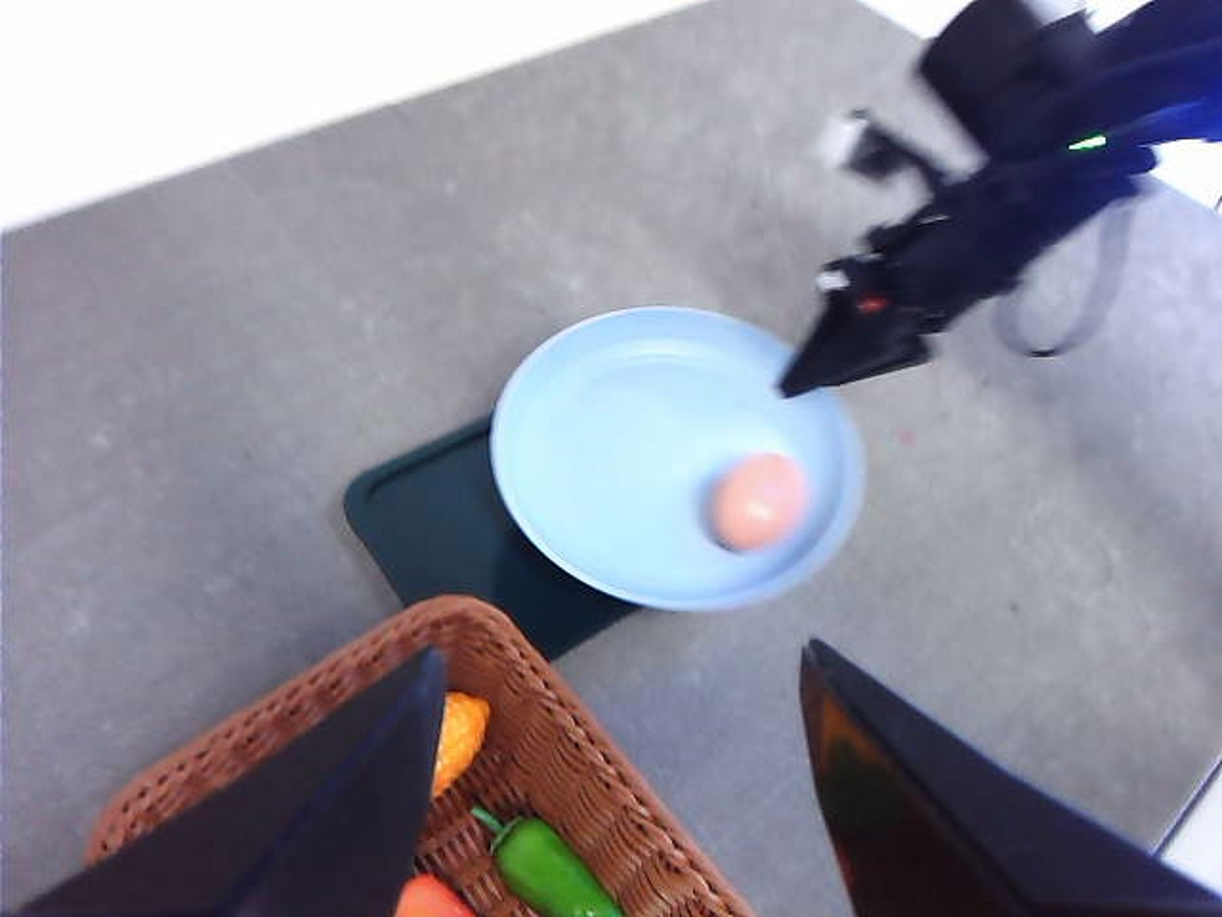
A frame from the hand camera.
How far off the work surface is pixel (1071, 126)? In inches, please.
10.4 in
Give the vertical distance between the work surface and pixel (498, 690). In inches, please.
1.7 in
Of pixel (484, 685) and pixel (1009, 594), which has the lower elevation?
pixel (1009, 594)
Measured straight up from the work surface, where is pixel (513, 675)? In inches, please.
2.3 in
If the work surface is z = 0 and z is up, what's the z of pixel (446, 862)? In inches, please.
0.8 in
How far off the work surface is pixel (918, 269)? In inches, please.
7.1 in
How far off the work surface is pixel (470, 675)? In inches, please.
1.5 in
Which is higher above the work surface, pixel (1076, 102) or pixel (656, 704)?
pixel (1076, 102)
